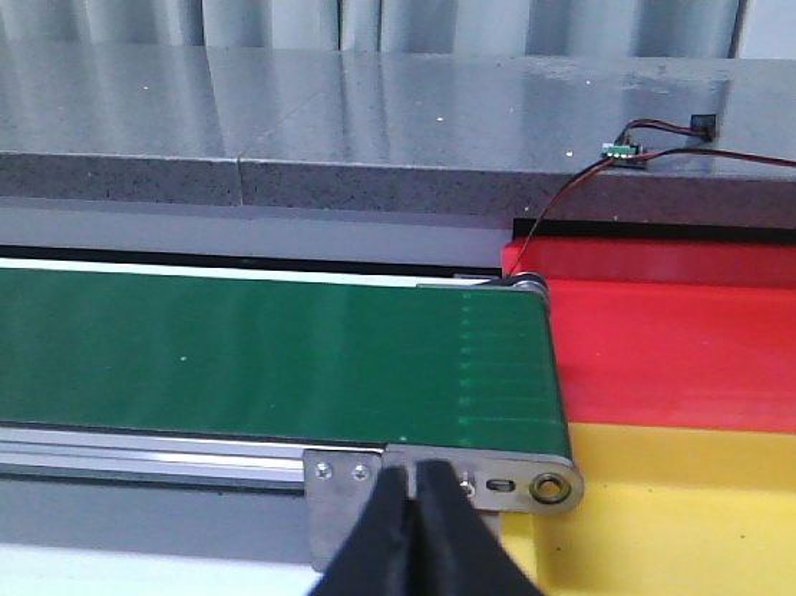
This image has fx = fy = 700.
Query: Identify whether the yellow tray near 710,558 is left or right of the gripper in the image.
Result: right
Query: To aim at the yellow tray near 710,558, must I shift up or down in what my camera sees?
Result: down
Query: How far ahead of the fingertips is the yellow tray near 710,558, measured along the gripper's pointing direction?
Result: 171 millimetres
